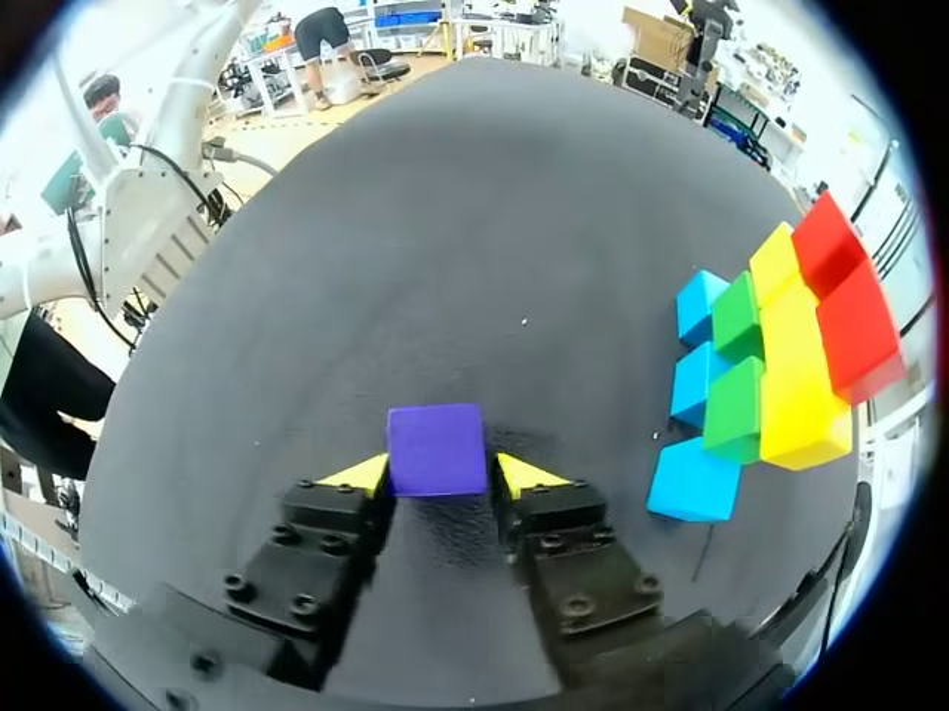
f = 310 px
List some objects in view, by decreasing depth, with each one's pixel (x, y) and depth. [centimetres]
1. blue block: [694, 302]; 13.0 cm
2. blue block: [694, 372]; 11.4 cm
3. yellow block: [518, 476]; 8.6 cm
4. yellow block: [368, 474]; 8.6 cm
5. blue block: [691, 483]; 8.4 cm

